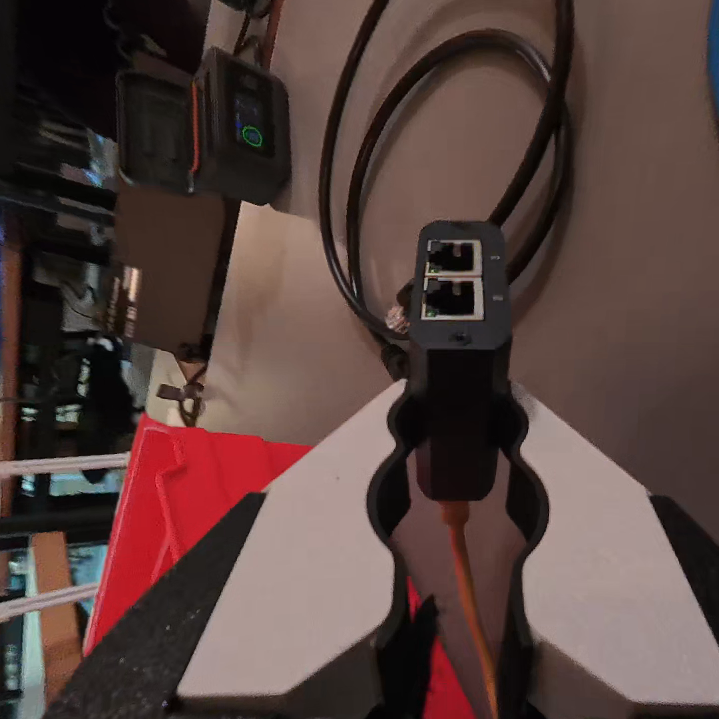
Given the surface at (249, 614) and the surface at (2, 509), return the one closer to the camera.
The surface at (249, 614)
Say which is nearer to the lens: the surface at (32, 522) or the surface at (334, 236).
The surface at (334, 236)
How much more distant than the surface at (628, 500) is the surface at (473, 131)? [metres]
0.157 m
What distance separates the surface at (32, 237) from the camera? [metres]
1.815 m
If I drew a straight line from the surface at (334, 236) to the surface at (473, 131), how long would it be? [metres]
0.118 m
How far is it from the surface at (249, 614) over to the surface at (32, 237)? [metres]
1.986 m
